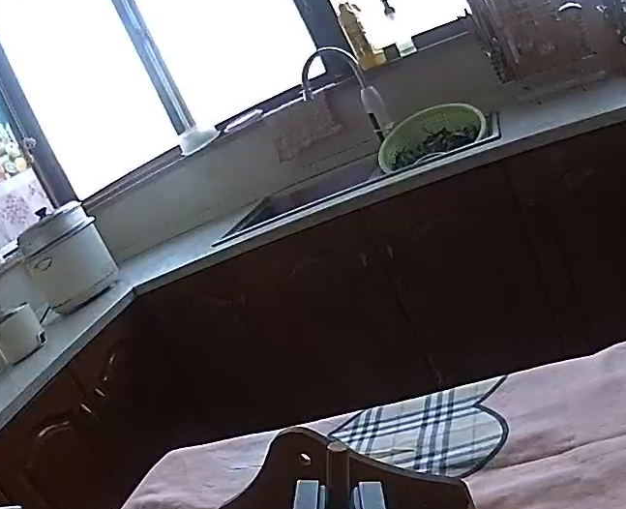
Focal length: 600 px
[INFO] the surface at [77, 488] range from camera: 122 centimeters
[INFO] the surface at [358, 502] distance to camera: 10 centimeters
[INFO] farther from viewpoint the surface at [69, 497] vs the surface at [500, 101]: The surface at [500, 101]
